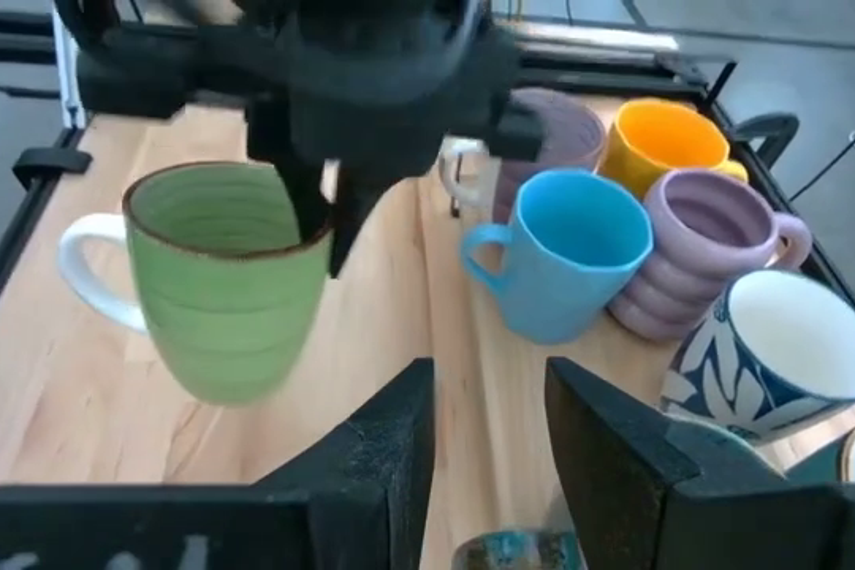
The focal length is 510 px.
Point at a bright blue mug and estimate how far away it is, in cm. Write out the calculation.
Position in the image: (580, 250)
Edge pixels: (497, 305), (627, 192)
Size in pixels = √((627 - 497)² + (305 - 192)²) = 172 px
Actual size ≈ 11.7 cm
Distance = focal length × actual size / size in pixels = 510 × 11.7 / 172 = 34.7 cm
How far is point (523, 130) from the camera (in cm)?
22.8
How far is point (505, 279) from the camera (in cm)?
35.2
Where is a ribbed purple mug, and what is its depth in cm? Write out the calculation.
Position in the image: (710, 246)
Edge pixels: (651, 340), (751, 188)
Size in pixels = √((751 - 651)² + (340 - 188)²) = 182 px
Actual size ≈ 12.1 cm
Distance = focal length × actual size / size in pixels = 510 × 12.1 / 182 = 33.9 cm
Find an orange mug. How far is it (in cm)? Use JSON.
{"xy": [665, 141], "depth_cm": 41.3}
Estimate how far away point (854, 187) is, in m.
2.00
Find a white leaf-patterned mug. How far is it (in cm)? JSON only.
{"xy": [790, 349], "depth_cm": 26.9}
